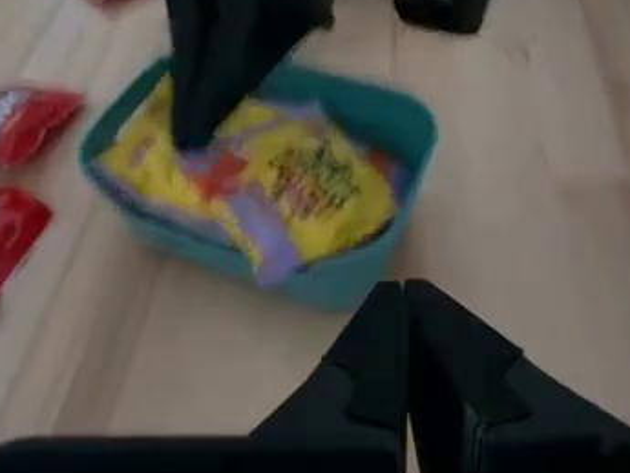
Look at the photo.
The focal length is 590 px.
- Is it the case that the spot at (61, 247) lies farther from the camera than the spot at (545, 380)?
- yes
- Range to the teal tray at (382, 139), in millimetres? A rough figure will do.
- ~290 millimeters
- What distance separates the spot at (132, 389) from the camera, in millimetres? A rough figure will do.
- ~268 millimeters
- Report the depth value at the spot at (406, 132). (Unit: millimetres) A rough figure will do.
- ~281 millimeters
